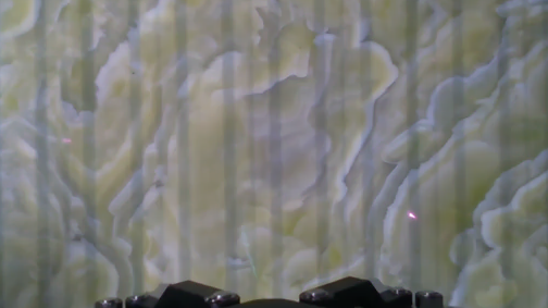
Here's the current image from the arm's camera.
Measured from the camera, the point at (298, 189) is 16.8 in away.
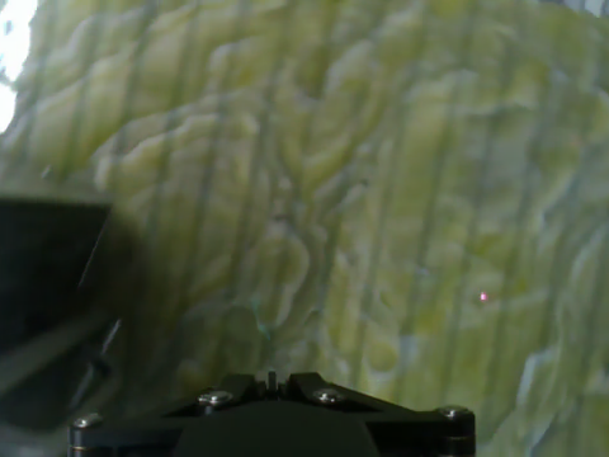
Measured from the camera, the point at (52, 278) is 15.7 in away.
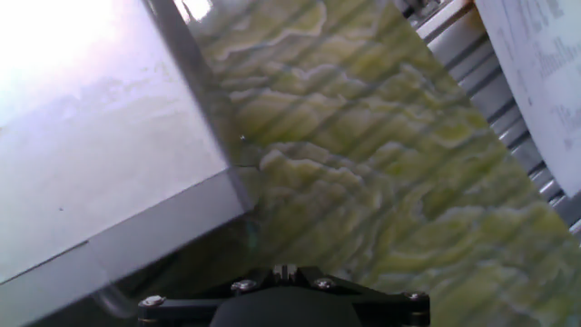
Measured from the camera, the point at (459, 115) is 19.1 in away.
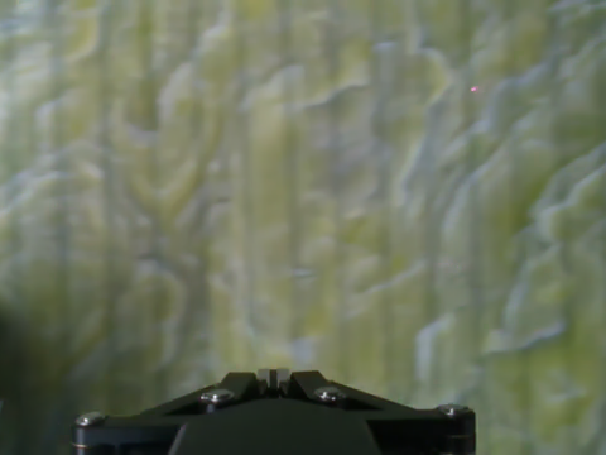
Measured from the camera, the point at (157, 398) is 19.5 in away.
